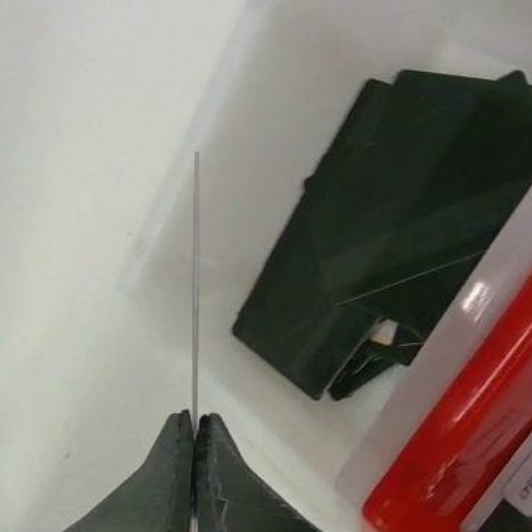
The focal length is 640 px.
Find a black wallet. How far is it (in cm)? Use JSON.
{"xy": [405, 220], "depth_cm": 22.5}
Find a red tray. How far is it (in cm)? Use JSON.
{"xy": [522, 359], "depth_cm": 14.6}
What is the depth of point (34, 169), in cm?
40.2
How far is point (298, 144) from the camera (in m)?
0.240
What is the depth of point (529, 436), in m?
0.199
